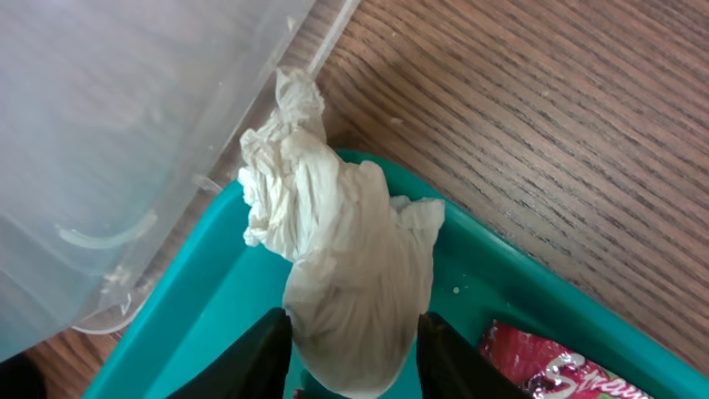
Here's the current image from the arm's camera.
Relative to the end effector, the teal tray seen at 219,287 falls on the left.
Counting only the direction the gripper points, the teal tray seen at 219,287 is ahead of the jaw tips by 35 millimetres.
